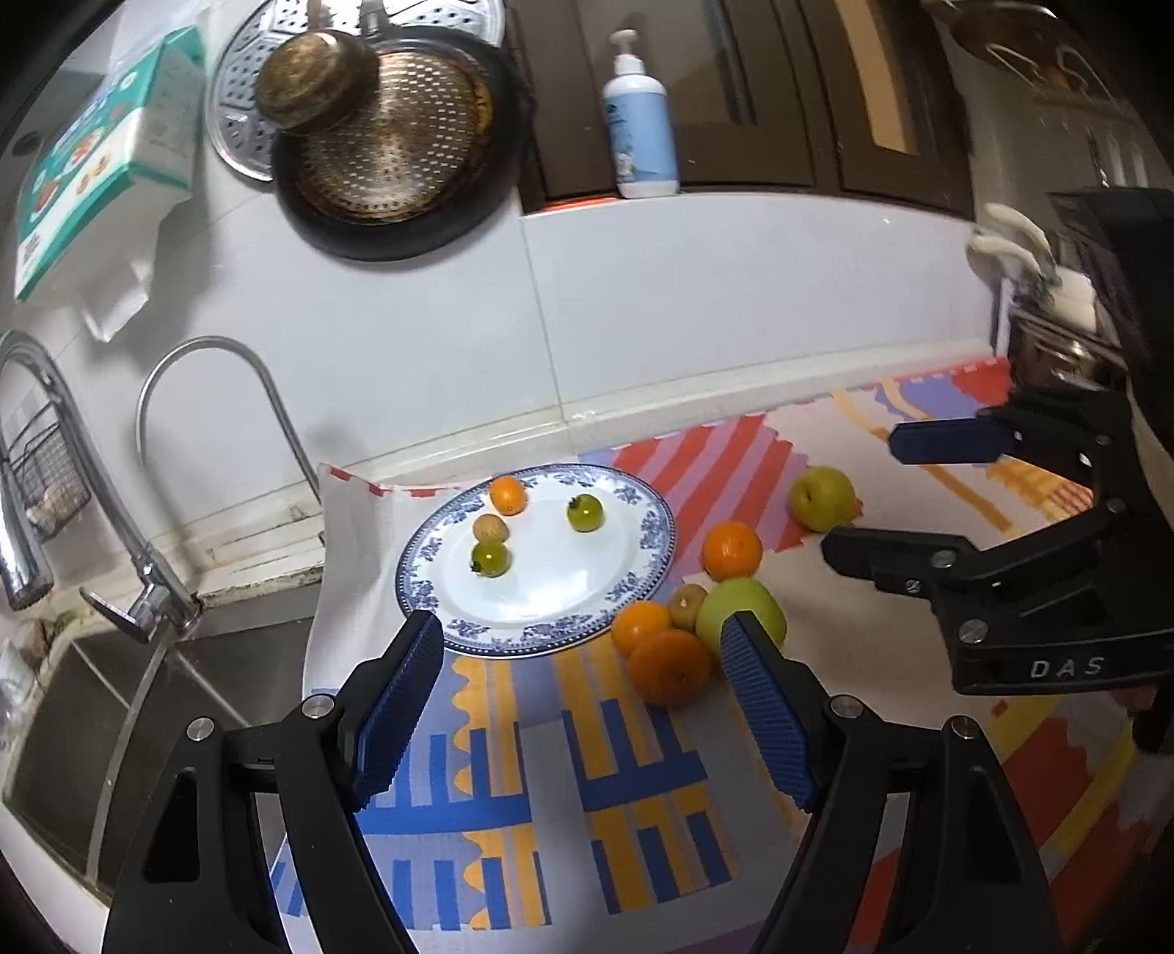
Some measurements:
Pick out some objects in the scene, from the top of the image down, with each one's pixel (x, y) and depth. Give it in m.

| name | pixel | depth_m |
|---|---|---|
| black frying pan | [491, 169] | 0.279 |
| white pump bottle | [668, 180] | 0.341 |
| orange fruit | [508, 494] | 0.385 |
| green tomato | [585, 514] | 0.345 |
| small brown fruit | [487, 528] | 0.352 |
| orange fruit | [732, 549] | 0.270 |
| green tomato | [490, 560] | 0.321 |
| blue and white plate | [562, 587] | 0.311 |
| green apple | [729, 596] | 0.221 |
| small brown fruit | [684, 604] | 0.250 |
| orange fruit | [640, 620] | 0.241 |
| orange fruit | [668, 668] | 0.205 |

